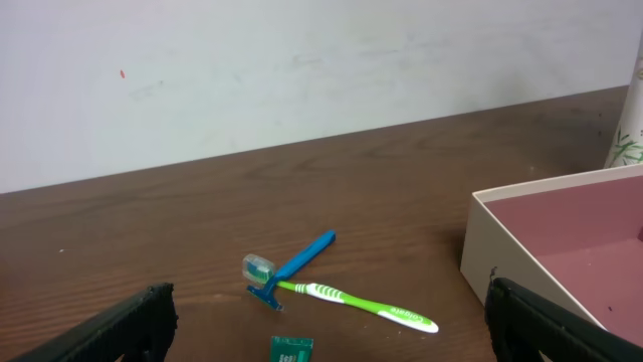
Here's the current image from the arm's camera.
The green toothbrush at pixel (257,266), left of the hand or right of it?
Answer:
Left
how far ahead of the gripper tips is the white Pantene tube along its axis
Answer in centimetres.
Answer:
24.6 cm
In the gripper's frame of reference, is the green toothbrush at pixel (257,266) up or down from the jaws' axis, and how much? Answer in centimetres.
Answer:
14.3 cm down
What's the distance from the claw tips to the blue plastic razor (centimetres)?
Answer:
23.0 cm
